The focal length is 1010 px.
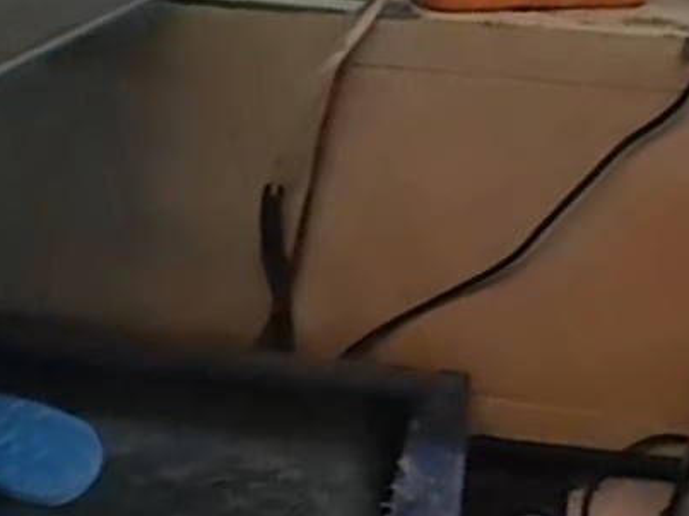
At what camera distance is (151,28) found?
2.290 ft

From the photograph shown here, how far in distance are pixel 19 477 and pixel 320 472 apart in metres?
0.188

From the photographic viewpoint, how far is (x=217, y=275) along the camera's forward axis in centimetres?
76.0

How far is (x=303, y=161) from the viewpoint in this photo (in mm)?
716

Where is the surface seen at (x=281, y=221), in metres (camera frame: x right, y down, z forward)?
(-0.046, -0.027, 0.742)

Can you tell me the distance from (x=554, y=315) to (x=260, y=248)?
25.6 centimetres

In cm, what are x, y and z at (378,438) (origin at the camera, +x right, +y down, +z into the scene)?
(2.4, 12.6, 70.3)

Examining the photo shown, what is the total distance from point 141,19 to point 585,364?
441 millimetres

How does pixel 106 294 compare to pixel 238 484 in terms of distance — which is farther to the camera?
pixel 106 294

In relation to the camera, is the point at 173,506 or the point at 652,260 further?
the point at 652,260

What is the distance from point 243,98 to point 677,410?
41.5 centimetres

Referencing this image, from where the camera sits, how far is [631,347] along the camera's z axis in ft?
2.625

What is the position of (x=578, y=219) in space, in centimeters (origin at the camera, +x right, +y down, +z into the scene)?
(18.7, -3.1, 79.5)

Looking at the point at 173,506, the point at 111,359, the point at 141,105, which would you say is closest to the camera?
the point at 173,506

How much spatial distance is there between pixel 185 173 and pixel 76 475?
0.222 m

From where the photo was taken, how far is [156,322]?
0.781 metres

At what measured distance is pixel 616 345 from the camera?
2.652 ft

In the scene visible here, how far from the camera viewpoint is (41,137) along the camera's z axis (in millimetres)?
735

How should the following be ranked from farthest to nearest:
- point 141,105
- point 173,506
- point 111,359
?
point 111,359 → point 141,105 → point 173,506

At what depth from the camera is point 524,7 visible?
0.703m

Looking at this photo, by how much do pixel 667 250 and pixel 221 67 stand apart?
1.180 feet

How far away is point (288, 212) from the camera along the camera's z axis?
0.737m

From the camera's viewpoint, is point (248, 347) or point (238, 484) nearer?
point (238, 484)
